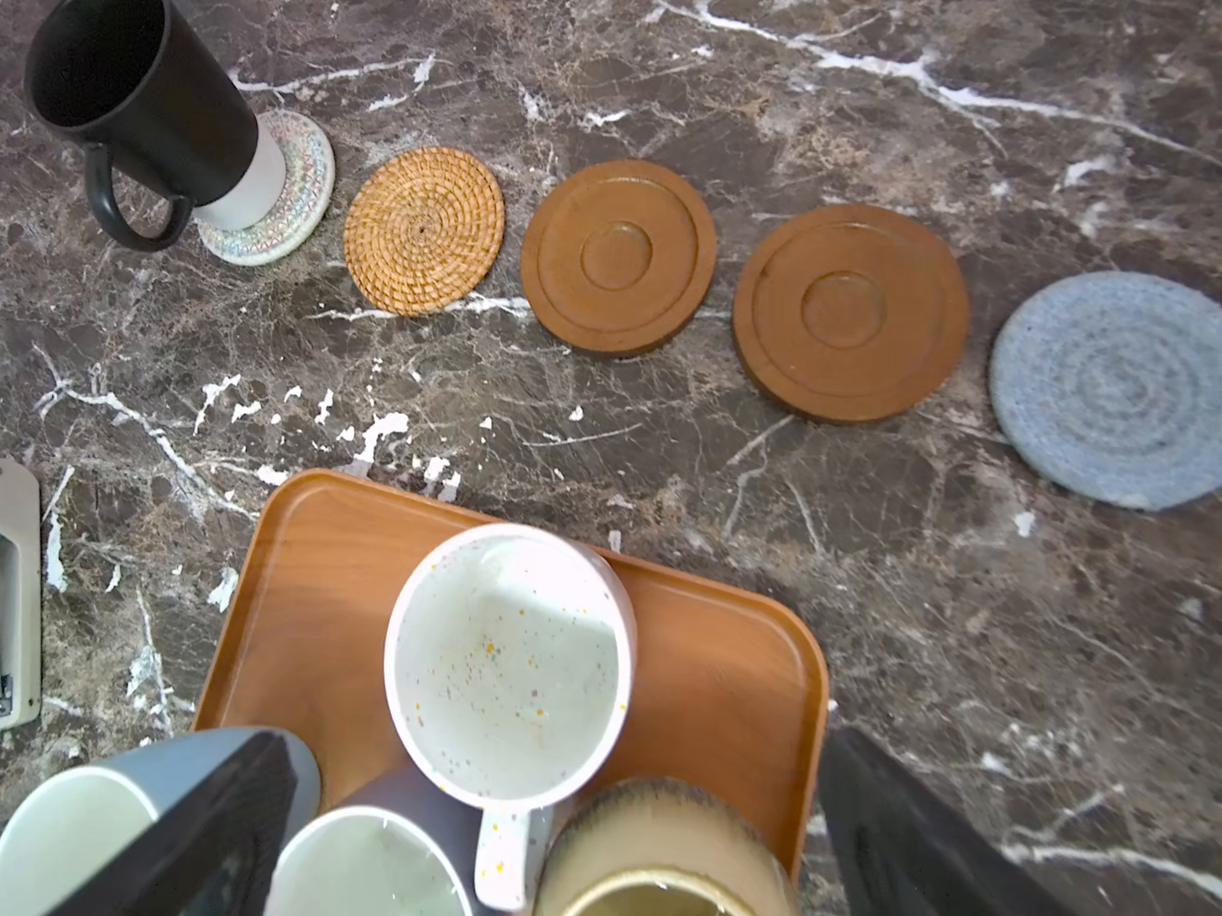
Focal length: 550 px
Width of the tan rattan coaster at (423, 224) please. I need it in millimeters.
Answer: About 104 mm.
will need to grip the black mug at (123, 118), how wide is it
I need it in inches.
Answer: About 3.3 in.
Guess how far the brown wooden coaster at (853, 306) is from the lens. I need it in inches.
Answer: About 11.1 in.
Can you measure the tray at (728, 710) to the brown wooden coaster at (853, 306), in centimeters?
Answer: About 19.8 cm.
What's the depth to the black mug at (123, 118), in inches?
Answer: About 10.7 in.
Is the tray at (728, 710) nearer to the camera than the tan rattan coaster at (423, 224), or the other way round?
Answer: The tray.
